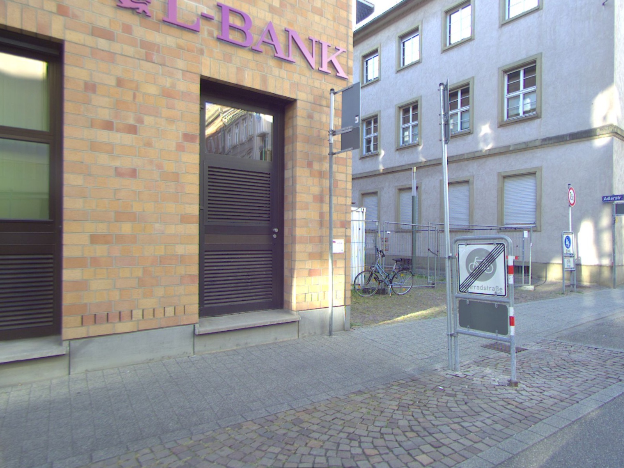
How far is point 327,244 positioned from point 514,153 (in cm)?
1276

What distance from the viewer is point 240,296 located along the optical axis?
5.72 metres

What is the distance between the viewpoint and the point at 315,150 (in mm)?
6111

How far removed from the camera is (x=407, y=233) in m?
19.9

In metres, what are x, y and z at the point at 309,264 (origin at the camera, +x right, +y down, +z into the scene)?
(-0.04, 0.47, 6.08)

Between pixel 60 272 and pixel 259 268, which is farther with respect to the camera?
pixel 259 268

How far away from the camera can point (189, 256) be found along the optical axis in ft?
16.3

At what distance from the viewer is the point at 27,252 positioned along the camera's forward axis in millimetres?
4278

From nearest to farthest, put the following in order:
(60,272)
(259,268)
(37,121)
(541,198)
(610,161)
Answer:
(60,272), (37,121), (259,268), (610,161), (541,198)

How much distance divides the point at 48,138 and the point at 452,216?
16.6 meters

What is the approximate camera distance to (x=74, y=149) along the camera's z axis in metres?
4.21

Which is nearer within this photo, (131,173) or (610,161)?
(131,173)

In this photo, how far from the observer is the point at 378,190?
21.5 meters

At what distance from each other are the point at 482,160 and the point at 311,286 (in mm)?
13410

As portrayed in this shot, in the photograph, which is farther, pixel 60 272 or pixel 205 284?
pixel 205 284

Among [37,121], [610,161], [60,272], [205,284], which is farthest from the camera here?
[610,161]

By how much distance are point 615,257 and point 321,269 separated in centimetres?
1290

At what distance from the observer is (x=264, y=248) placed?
5997 millimetres

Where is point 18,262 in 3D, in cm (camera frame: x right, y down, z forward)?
(-321, 30, 419)

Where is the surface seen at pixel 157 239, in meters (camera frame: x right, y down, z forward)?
(-1.91, 0.06, 4.74)

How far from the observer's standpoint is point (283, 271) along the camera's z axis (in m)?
6.09

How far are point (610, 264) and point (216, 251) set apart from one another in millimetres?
14011

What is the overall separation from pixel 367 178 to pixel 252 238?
17.1m
